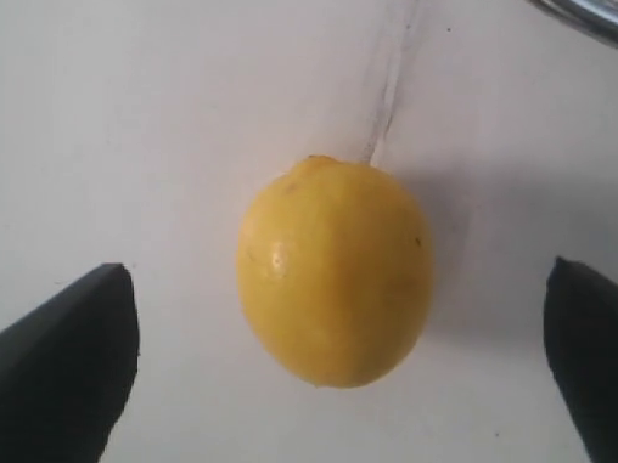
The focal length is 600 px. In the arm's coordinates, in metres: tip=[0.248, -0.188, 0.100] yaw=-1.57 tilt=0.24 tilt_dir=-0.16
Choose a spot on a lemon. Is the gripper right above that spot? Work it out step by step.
Lemon: at (337, 270)
Spot straight below the gripper: (336, 258)
Offset right in the image ≈ 0.000 m
Offset up in the image ≈ -0.002 m
Image right, in the arm's axes = (cos(yaw), sin(yaw)) = (cos(-1.57), sin(-1.57)) = (0.001, -1.000)
Image up, in the arm's axes = (-sin(yaw), cos(yaw)) = (1.000, 0.001)
Move = offset right × image right + offset up × image up = 0.000 × (0.001, -1.000) + (-0.002) × (1.000, 0.001) = (-0.002, 0.000) m
Goal = tip + move = (0.248, -0.188) + (-0.002, 0.000) = (0.246, -0.188) m
Length of the move = √((-0.002)² + 0.000²) = 0.002 m
Lined up (within 0.02 m)? 0.002 < 0.02, so yes
